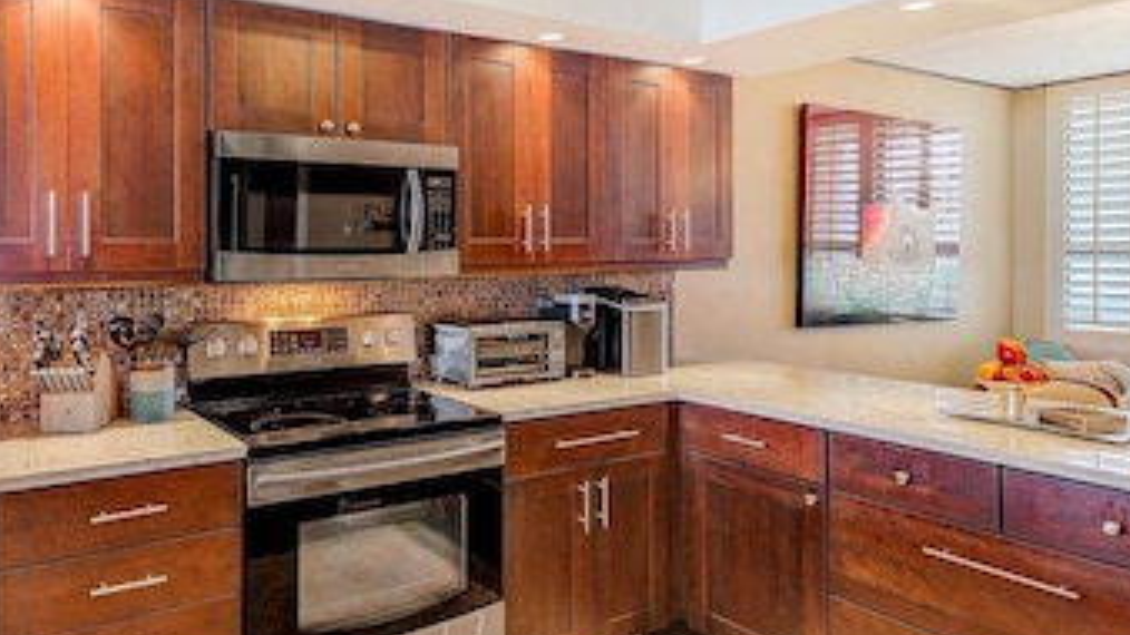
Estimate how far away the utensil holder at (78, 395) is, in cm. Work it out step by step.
Endpoints: (36, 395), (114, 395)
Physical size ≈ 21.2 cm
Size in pixels = 114 - 36 = 78 px
Focal length ≈ 850 px
Distance = focal length * physical size / size in pixels = 850 * 21.2 / 78 = 231.0 cm
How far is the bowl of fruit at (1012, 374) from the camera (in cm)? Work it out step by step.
Endpoints: (982, 363), (1032, 416)
Physical size ≈ 20.8 cm
Size in pixels = sqrt((1032 - 982)^2 + (416 - 363)^2) = 73 px
Distance = focal length * physical size / size in pixels = 850 * 20.8 / 73 = 242.2 cm
